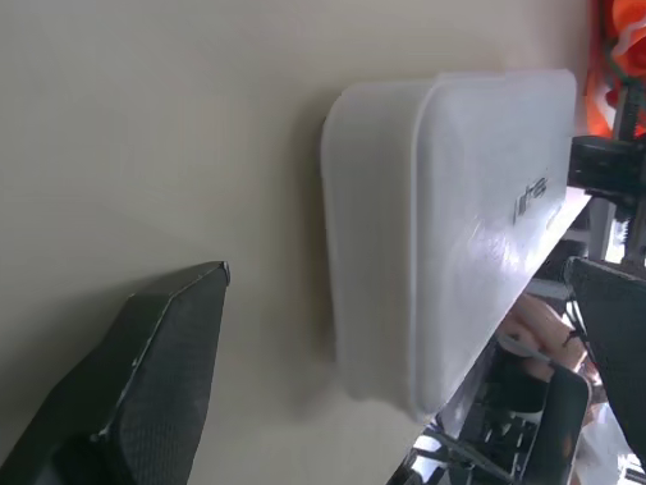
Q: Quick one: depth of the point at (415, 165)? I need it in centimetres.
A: 9.6 cm
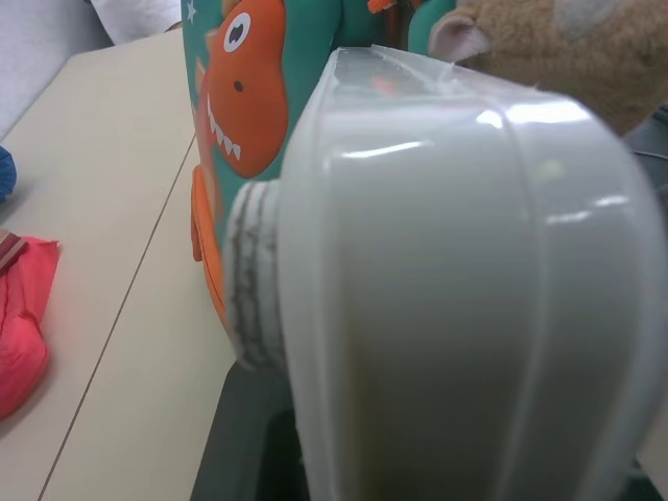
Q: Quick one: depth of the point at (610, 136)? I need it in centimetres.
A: 5.0 cm
